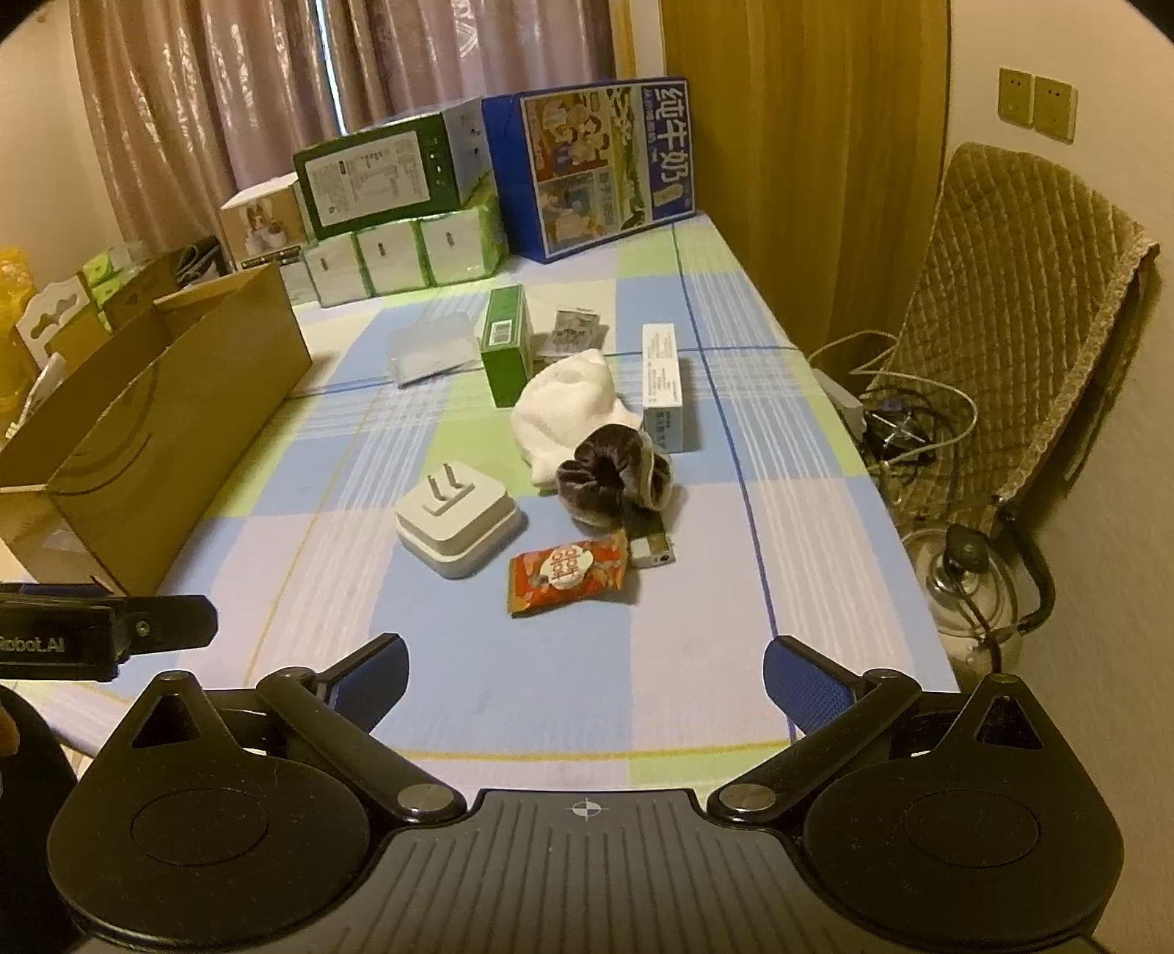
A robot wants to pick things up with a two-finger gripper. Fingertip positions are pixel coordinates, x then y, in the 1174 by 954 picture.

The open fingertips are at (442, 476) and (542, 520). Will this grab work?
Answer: Yes

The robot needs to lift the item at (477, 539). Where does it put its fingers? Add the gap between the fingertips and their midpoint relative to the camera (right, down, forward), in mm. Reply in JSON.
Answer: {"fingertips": [[426, 586], [529, 499]], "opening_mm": 87, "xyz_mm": [-63, 20, 328]}

